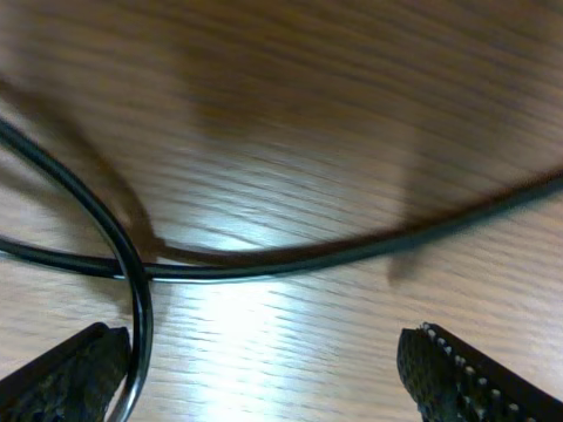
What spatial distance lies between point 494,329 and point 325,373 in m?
0.055

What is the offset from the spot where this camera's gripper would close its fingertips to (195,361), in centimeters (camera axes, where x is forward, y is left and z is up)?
(2.1, 2.2, -1.2)

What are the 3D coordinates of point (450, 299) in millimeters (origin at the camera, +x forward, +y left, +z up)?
(114, -50, -26)

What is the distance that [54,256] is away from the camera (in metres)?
0.092

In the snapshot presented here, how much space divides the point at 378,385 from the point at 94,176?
110 millimetres

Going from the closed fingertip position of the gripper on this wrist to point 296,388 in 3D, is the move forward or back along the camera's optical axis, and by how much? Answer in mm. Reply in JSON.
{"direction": "forward", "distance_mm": 31}

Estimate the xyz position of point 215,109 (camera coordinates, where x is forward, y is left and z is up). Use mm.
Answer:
(80, 14, 22)

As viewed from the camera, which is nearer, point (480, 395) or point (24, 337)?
point (480, 395)

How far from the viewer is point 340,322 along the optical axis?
0.373ft

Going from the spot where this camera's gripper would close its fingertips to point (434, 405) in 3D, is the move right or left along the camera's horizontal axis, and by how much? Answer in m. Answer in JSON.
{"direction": "right", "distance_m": 0.040}

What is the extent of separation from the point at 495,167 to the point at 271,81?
5.8 cm

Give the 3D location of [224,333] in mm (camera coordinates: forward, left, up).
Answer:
(111, 17, -36)

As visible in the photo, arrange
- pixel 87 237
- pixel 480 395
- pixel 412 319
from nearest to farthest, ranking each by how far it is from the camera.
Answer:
pixel 480 395
pixel 87 237
pixel 412 319

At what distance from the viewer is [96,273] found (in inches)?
3.73

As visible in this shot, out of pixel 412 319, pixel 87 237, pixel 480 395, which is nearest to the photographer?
pixel 480 395

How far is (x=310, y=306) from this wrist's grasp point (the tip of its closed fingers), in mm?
20

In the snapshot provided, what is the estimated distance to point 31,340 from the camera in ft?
0.345

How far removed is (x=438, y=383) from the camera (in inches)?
3.40

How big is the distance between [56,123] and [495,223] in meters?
0.109

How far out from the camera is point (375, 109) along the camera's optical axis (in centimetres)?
8.4

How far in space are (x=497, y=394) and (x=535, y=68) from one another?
0.067m

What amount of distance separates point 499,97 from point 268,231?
6.1 centimetres

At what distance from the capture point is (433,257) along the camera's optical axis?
0.105 metres

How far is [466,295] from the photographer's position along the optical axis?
0.114m

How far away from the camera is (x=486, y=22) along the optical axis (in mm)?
78

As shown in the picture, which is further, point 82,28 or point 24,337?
point 24,337
